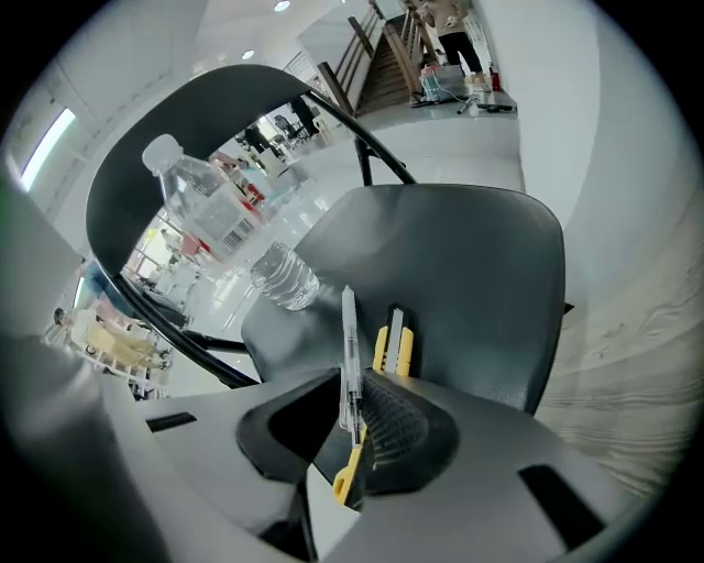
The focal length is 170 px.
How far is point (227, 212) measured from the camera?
0.353 feet

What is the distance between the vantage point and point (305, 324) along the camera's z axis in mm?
192

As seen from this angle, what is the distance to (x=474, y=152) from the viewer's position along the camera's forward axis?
0.812 meters

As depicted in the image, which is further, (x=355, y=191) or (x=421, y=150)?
(x=421, y=150)

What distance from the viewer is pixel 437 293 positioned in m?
0.141

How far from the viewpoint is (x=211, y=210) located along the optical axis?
99 millimetres

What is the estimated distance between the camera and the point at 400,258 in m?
0.180

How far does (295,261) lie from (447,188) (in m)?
0.240

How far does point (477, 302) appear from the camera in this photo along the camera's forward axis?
0.120 meters

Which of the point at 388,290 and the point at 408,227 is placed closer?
the point at 388,290

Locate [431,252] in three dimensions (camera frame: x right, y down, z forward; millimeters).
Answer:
(86, -36, 166)

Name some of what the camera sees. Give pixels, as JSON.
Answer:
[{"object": "pen", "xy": [348, 341]}]

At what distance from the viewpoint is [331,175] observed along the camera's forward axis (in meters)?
1.768

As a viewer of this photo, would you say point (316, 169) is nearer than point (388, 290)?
No

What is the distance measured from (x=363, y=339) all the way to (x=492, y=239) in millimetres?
168

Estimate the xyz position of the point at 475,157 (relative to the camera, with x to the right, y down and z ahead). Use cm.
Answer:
(85.7, -88.6, 81.5)

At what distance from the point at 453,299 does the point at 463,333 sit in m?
0.031

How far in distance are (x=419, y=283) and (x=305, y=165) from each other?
8.006 ft
